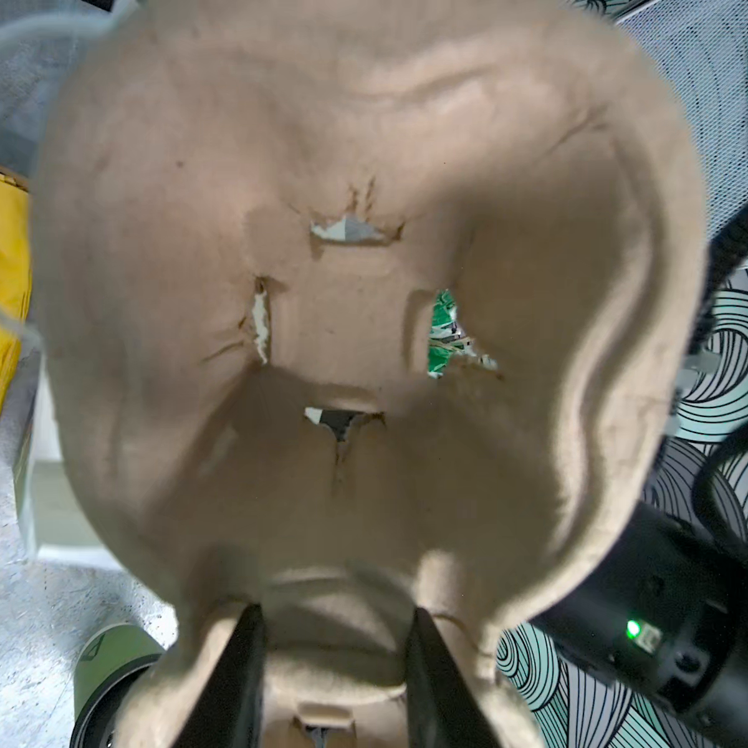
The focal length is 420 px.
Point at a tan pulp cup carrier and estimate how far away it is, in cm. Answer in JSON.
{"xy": [192, 194], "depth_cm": 7.5}
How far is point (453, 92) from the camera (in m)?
0.061
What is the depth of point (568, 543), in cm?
8.1
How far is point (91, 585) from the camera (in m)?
0.384
